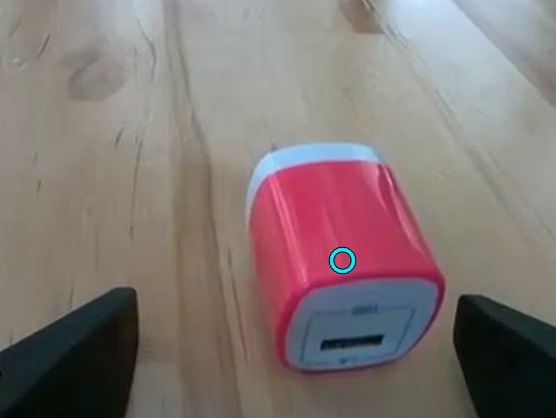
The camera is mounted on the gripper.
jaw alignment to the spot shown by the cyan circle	Right 5 mm; up 22 mm.
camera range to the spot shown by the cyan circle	85 mm.
